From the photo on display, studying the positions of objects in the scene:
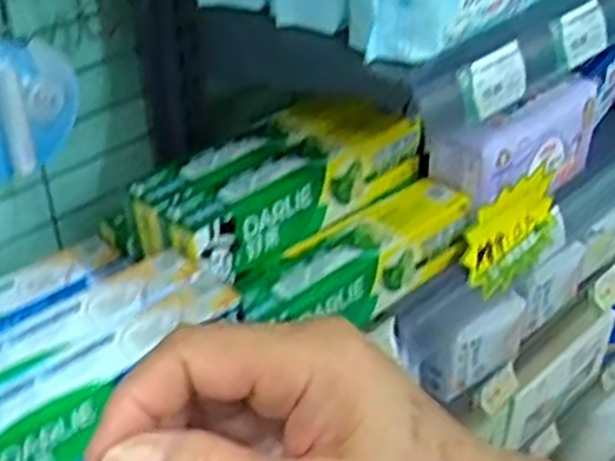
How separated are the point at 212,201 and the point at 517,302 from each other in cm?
38.8

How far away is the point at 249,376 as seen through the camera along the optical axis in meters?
0.239

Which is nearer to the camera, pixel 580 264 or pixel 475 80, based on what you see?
pixel 475 80

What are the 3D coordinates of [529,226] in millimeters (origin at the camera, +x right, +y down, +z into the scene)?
(198, -3, 725)

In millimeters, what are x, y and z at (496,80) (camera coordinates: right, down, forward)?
(132, -104, 564)

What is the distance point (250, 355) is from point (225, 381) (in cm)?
1.2

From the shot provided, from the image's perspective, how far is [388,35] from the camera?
0.533m

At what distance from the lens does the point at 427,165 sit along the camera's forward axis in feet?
2.228

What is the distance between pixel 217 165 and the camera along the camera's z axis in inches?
23.75

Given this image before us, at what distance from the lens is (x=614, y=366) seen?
1.156m

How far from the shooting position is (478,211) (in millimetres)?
662

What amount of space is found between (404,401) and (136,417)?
8.0 centimetres

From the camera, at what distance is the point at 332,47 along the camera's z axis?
0.579 meters

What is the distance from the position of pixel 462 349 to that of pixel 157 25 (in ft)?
1.352

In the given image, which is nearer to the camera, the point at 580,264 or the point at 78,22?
the point at 78,22

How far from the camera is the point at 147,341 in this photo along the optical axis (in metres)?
0.489

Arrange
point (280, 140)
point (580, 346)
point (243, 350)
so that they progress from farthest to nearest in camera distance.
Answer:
1. point (580, 346)
2. point (280, 140)
3. point (243, 350)

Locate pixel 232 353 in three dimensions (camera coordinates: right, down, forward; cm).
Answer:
(-2.2, 3.5, 23.7)

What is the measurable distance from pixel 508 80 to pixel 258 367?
391 mm

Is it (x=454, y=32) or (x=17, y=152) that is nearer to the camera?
(x=454, y=32)

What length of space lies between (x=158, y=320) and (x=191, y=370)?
10.22 inches

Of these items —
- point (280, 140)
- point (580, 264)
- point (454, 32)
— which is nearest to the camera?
point (454, 32)

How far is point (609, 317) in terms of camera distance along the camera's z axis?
1051 millimetres
